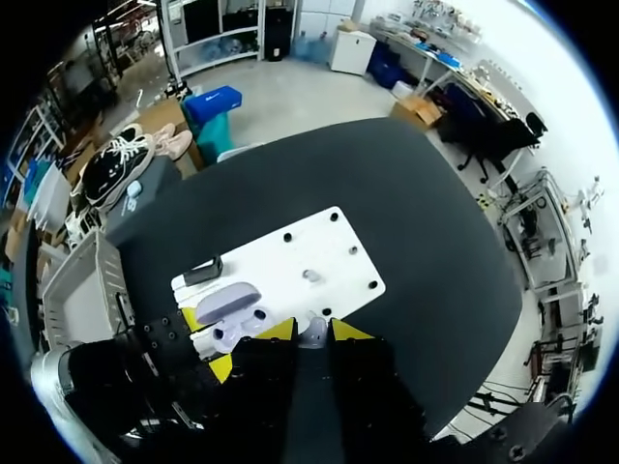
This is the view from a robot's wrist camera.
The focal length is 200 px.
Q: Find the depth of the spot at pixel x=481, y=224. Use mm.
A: 384mm
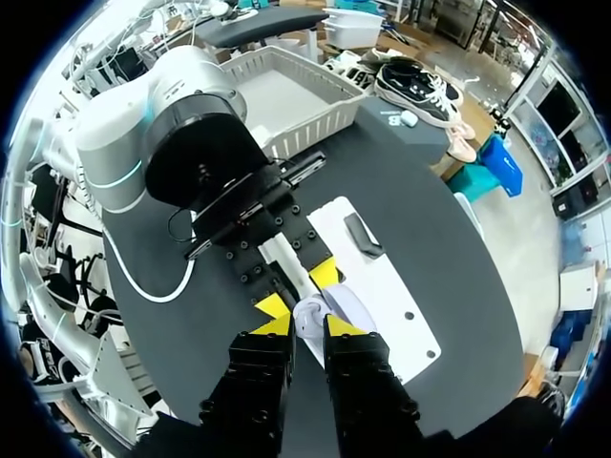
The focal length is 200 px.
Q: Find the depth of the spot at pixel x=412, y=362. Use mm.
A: 231mm
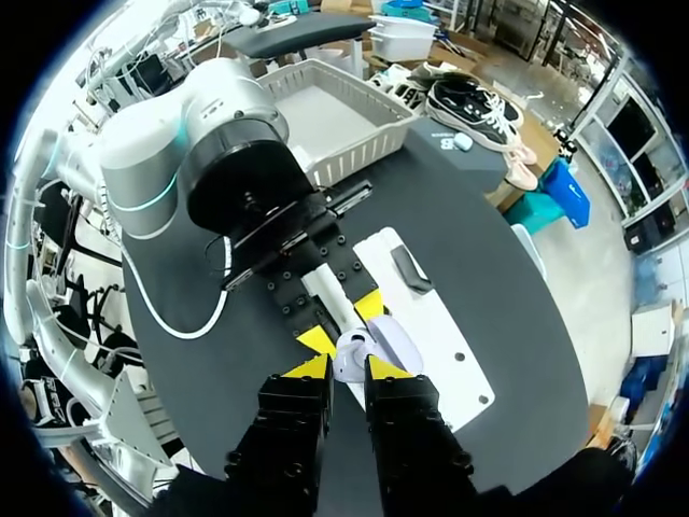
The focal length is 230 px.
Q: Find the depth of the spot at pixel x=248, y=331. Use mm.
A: 291mm
